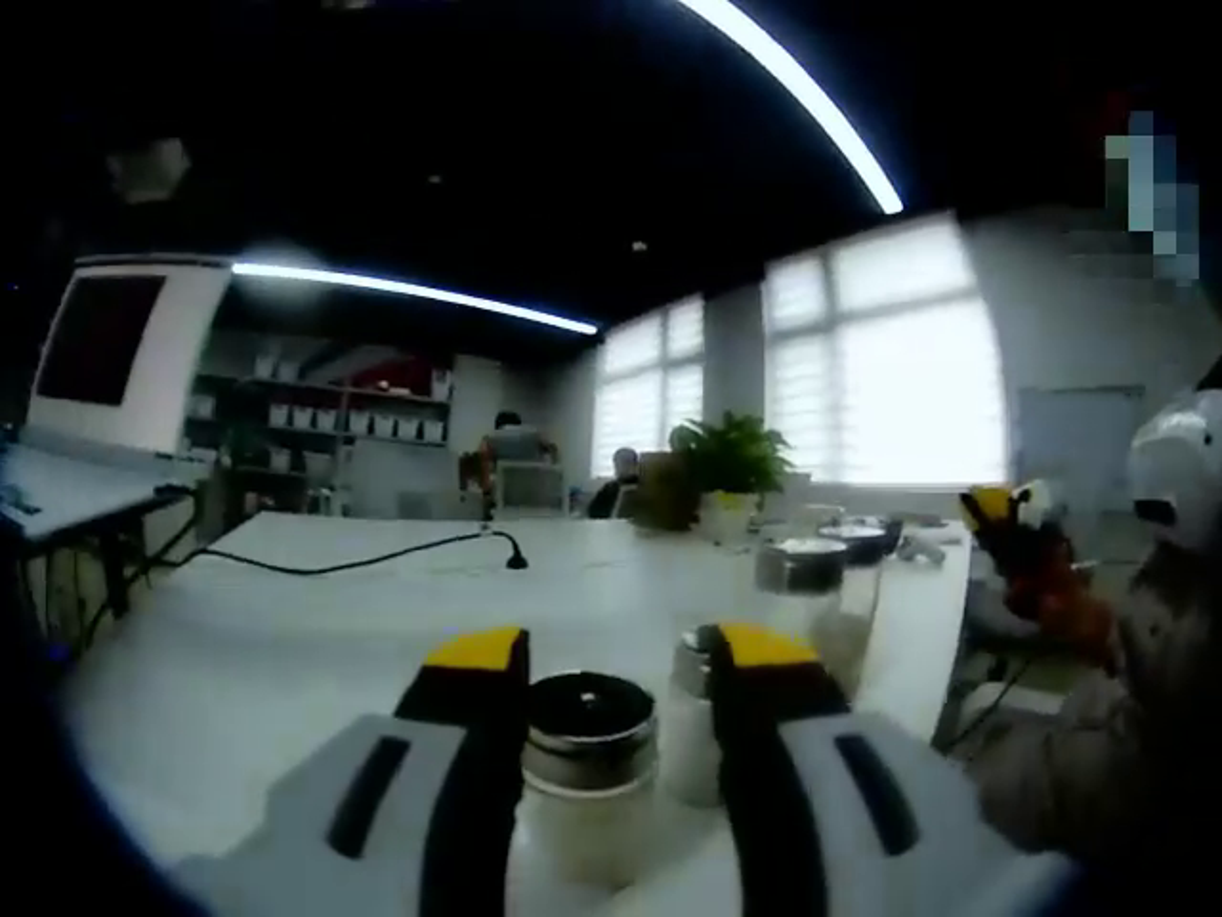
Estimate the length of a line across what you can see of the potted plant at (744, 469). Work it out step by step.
Actual size: about 26.8 cm
Endpoints: (695, 486), (782, 457)
Apparent size = sqrt((782 - 695)^2 + (486 - 457)^2) = 92 px
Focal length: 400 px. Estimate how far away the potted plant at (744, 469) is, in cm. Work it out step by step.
Depth = focal length * actual size / apparent size = 400 * 26.8 / 92 = 116.5 cm
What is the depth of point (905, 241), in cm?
192.7
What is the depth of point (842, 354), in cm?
238.0
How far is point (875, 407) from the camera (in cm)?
217.9
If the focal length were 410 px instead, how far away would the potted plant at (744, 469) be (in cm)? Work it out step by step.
Depth = focal length * actual size / apparent size = 410 * 26.8 / 92 = 119.4 cm
